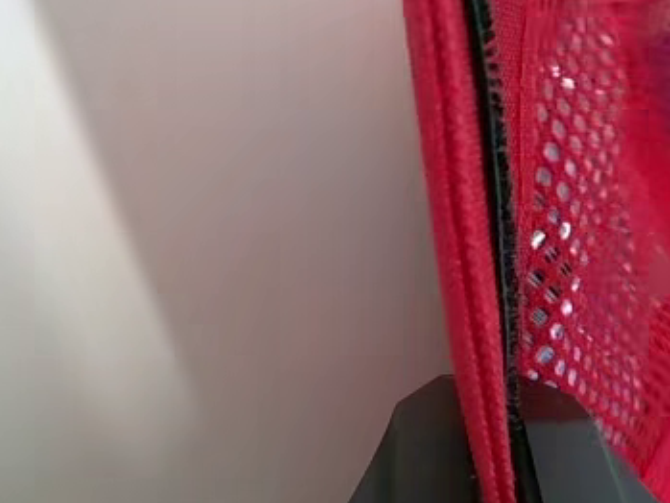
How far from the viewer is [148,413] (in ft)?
0.299

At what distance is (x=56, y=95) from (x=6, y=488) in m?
0.047

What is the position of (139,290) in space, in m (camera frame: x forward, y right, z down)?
(0.096, -0.024, 0.005)

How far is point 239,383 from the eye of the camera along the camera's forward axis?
100mm

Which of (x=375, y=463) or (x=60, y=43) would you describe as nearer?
(x=375, y=463)

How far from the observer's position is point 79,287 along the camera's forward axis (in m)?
0.091

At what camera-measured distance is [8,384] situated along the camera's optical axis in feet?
0.270

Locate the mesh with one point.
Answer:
(596, 250)

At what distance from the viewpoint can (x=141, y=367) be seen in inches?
3.63

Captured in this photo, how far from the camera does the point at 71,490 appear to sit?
0.272 feet

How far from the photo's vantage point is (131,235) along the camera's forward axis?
0.098 metres

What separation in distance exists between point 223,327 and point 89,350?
0.018 meters

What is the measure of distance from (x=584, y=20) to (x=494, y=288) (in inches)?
4.44

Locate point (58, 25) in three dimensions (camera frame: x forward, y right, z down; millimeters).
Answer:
(99, -34, -28)

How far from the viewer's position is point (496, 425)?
0.066m

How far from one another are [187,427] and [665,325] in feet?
0.412

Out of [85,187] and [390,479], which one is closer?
[390,479]
